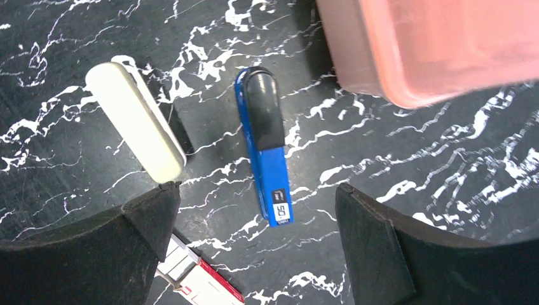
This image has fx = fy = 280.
gap between jaw tips and the blue stapler at 255,86?
Answer:
9.1 centimetres
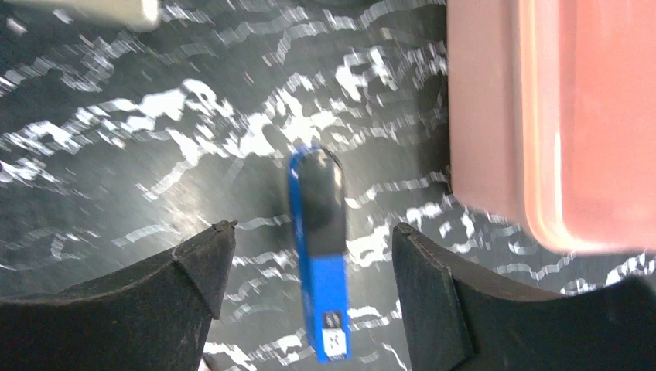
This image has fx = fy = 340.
gap between jaw tips and the blue stapler at 317,205?
Answer:
4.9 centimetres
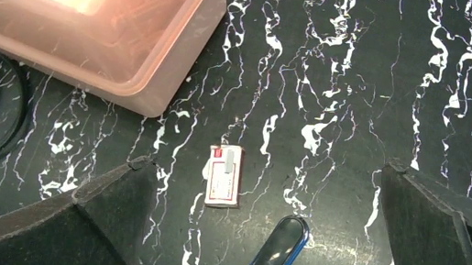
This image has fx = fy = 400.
gap between jaw tips and the blue stapler at 290,236?
Answer:
25.3 centimetres
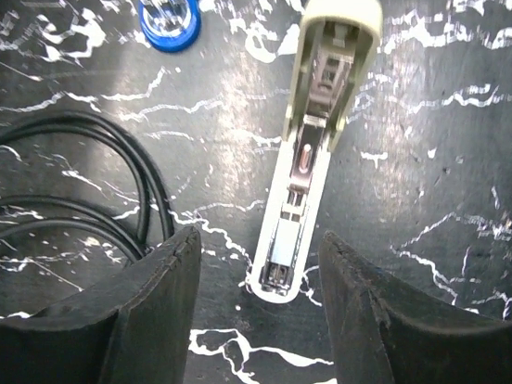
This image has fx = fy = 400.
gap between jaw tips and the cream-tipped stapler at 341,24?
Answer:
8.0 centimetres
